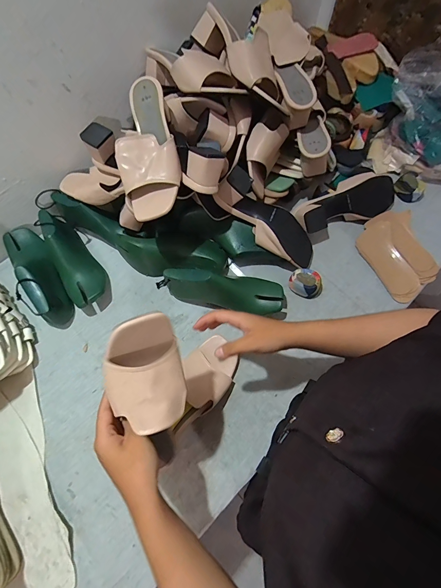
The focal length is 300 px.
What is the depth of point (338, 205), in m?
0.624
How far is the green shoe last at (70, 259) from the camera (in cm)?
64.0
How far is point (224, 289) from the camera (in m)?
0.565
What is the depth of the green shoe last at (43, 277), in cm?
63.2
